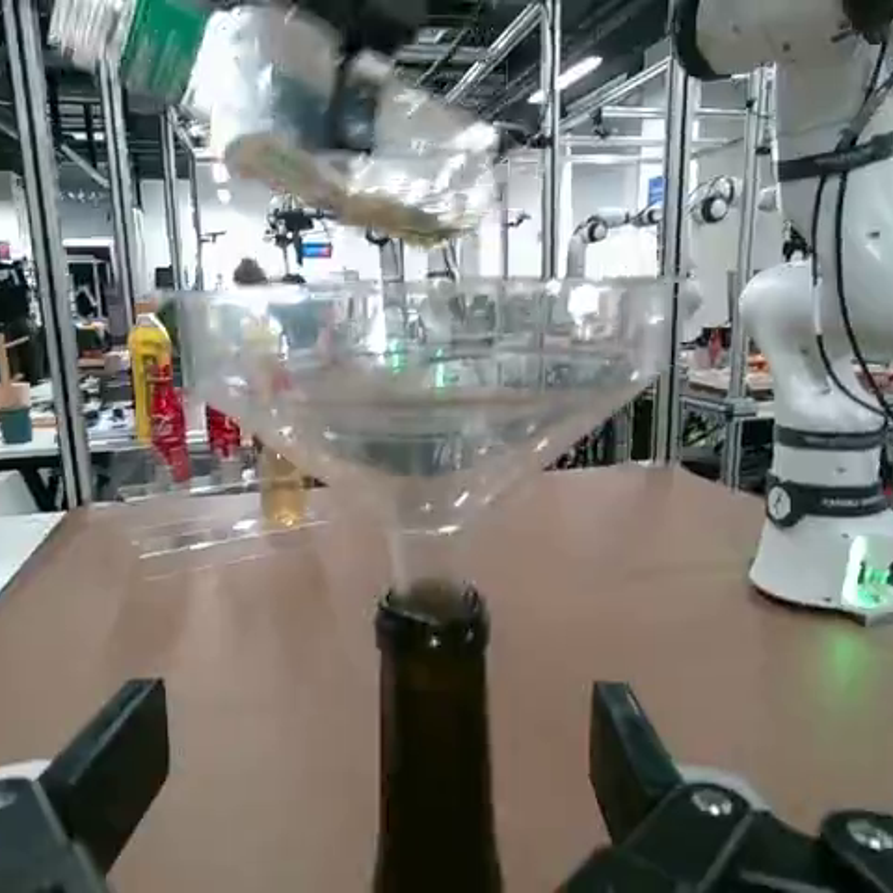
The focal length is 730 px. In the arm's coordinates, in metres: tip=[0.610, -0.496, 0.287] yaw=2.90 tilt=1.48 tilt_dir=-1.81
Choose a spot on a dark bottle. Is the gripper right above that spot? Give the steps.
Dark bottle: at (438, 845)
Where the gripper would land: (383, 690)
Offset right in the picture ≈ 0.010 m
Offset up in the picture ≈ 0.018 m, after correcting for the viewing angle (in raw pixels, the point is below the landing spot)
Picture right, in the arm's axes = (cos(yaw), sin(yaw)) = (cos(2.90), sin(2.90)) = (-0.971, 0.239)
Picture up, in the arm's axes = (-sin(yaw), cos(yaw)) = (-0.239, -0.971)
Move = offset right · picture right + offset up · picture up = 0.010 · (-0.971, 0.239) + 0.018 · (-0.239, -0.971) = (-0.014, -0.015) m
Target = tip + move = (0.610, -0.496) + (-0.014, -0.015) = (0.596, -0.511) m
Distance to move = √((-0.014)² + (-0.015)²) = 0.021 m
Lined up (within 0.02 m)? 0.021 ≥ 0.02, so no
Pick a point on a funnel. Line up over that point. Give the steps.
Funnel: at (421, 395)
Where the gripper would land: (383, 690)
Offset right in the picture ≈ 0.011 m
Offset up in the picture ≈ 0.001 m
Picture right, in the arm's axes = (cos(yaw), sin(yaw)) = (cos(2.90), sin(2.90)) = (-0.971, 0.239)
Picture up, in the arm's axes = (-sin(yaw), cos(yaw)) = (-0.239, -0.971)
Move = offset right · picture right + offset up · picture up = 0.011 · (-0.971, 0.239) + 0.001 · (-0.239, -0.971) = (-0.011, 0.002) m
Target = tip + move = (0.610, -0.496) + (-0.011, 0.002) = (0.599, -0.494) m
Distance to move = √((-0.011)² + 0.002²) = 0.011 m
Lined up already (within 0.02 m)? 0.011 < 0.02, so yes
